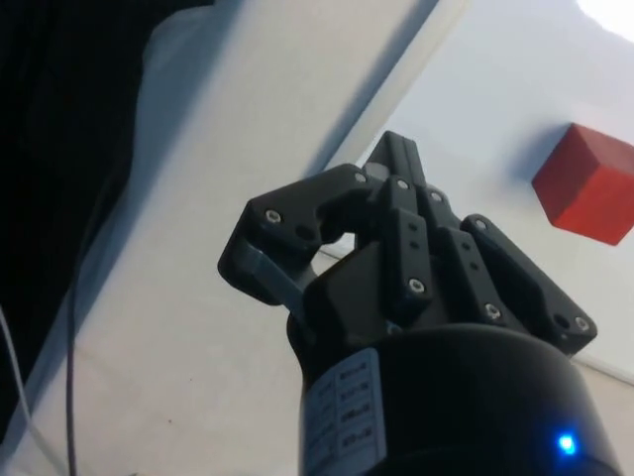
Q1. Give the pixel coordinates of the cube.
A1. (589, 184)

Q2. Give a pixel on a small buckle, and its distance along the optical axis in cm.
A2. I can't answer that: there isn't a small buckle in the photo.

